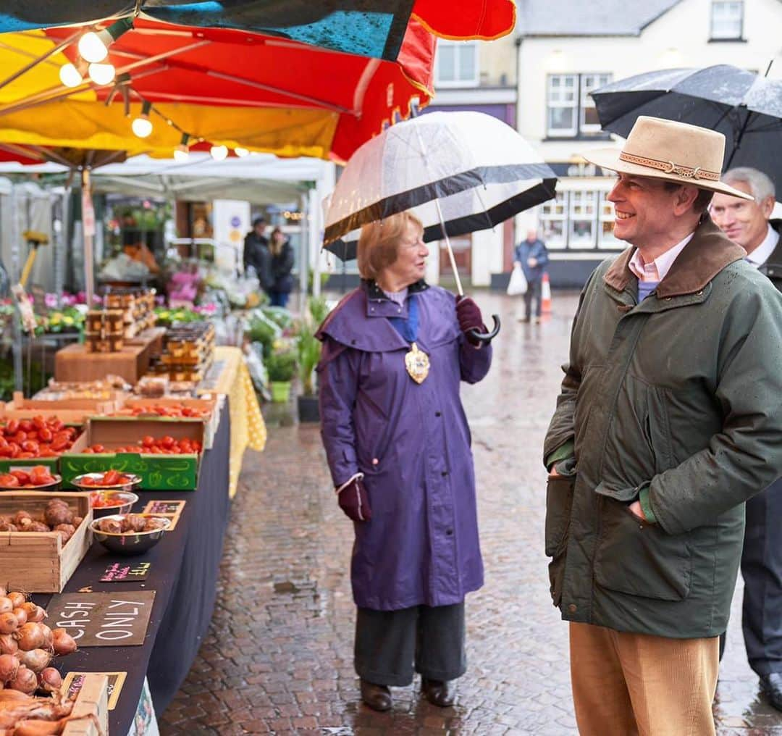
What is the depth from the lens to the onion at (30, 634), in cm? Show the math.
Edges: (15, 636), (45, 636)
Real size parallel to the image plane ≈ 7.1 cm
Size in pixels = 45 - 15 = 30 px
Focal length ≈ 1010 px
Depth = focal length * real size / size in pixels = 1010 * 7.1 / 30 = 239.0 cm
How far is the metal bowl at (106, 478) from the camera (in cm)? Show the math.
Edges: (71, 480), (141, 479)
Real size parallel to the image plane ≈ 27.8 cm
Size in pixels = sqrt((141 - 71)^2 + (480 - 479)^2) = 70 px
Depth = focal length * real size / size in pixels = 1010 * 27.8 / 70 = 401.1 cm
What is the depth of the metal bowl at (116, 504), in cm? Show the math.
Edges: (91, 505), (138, 497)
Real size parallel to the image plane ≈ 17.8 cm
Size in pixels = sqrt((138 - 91)^2 + (505 - 497)^2) = 48 px
Depth = focal length * real size / size in pixels = 1010 * 17.8 / 48 = 374.5 cm
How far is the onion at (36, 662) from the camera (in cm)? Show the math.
Edges: (20, 659), (51, 659)
Real size parallel to the image plane ≈ 7.2 cm
Size in pixels = 51 - 20 = 31 px
Depth = focal length * real size / size in pixels = 1010 * 7.2 / 31 = 234.6 cm
